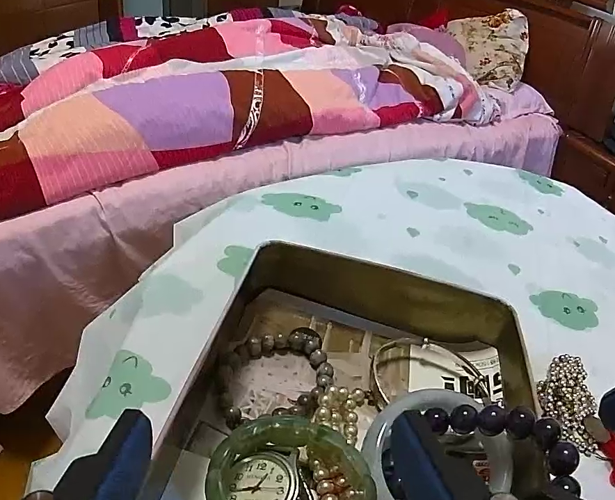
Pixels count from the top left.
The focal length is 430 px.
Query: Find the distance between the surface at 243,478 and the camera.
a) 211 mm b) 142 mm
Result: b) 142 mm
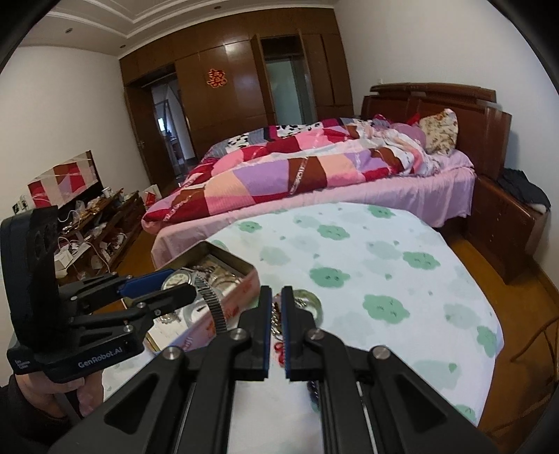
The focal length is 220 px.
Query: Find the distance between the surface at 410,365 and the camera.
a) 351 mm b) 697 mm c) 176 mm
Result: c) 176 mm
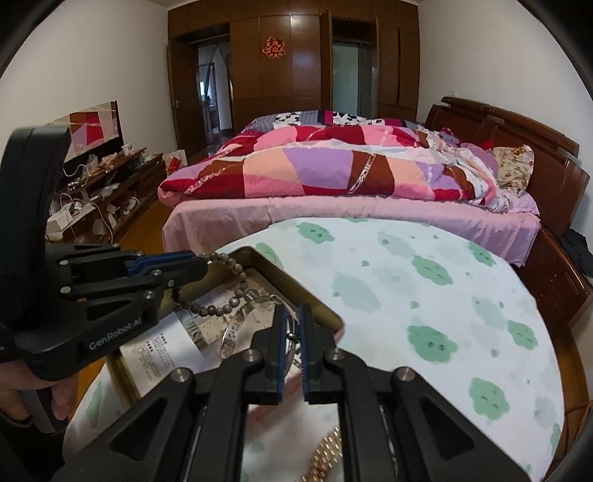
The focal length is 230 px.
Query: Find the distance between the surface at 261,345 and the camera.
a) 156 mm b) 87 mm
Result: b) 87 mm
